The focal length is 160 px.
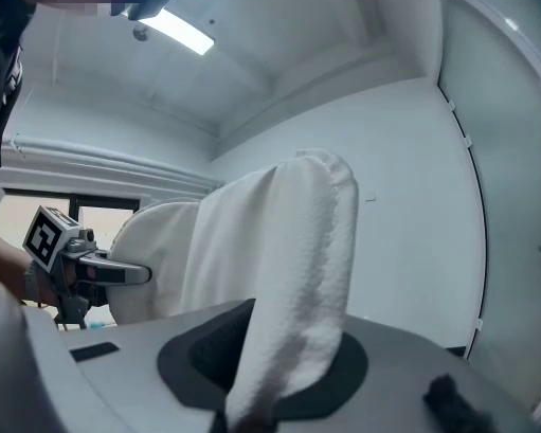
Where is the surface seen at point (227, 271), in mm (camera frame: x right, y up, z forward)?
(-41, -52, 142)

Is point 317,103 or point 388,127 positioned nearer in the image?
point 388,127

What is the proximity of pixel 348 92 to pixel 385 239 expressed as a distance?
5.575 ft

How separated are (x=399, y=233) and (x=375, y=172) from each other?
0.569 meters

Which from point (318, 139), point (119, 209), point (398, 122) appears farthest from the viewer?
point (119, 209)

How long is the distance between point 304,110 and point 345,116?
0.645 meters

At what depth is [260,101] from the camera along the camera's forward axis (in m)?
2.278

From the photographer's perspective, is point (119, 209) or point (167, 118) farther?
point (167, 118)

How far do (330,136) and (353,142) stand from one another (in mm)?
249

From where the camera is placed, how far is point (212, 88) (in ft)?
6.716

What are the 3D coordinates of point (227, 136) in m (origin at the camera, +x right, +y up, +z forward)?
(-0.783, 1.480, 2.692)

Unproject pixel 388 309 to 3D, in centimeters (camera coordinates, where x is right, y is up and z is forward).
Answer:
(103.9, -80.4, 109.9)

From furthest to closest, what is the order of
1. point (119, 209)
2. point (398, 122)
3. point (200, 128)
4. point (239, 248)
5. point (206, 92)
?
point (200, 128), point (206, 92), point (119, 209), point (398, 122), point (239, 248)

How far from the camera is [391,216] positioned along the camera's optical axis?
3.845ft

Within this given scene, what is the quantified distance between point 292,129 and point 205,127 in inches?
72.94

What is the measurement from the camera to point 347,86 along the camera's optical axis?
1.534 m

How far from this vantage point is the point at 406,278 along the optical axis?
3.438 feet

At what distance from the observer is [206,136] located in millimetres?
2752

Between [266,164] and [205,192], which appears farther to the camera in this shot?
[205,192]

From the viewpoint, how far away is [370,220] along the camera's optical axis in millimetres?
1278

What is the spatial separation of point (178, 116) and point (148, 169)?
4.202 ft

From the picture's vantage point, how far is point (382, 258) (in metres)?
1.185

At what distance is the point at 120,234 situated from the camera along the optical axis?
165mm
